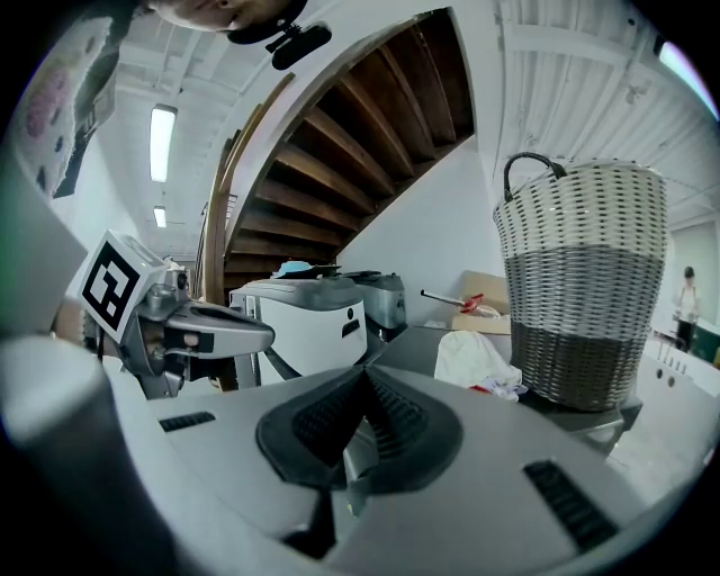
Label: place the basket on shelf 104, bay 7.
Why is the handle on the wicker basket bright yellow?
It isn't yellow; the handle is dark.
Say the depth of the point at (353,170). Round it.
122 centimeters
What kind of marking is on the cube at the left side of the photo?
A black and white square marker pattern
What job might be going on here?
Possibly handling laundry with a gripper
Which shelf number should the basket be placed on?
Shelf 104
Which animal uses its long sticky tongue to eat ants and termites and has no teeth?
The anteater has no teeth and catches ants and termites with its long sticky tongue.
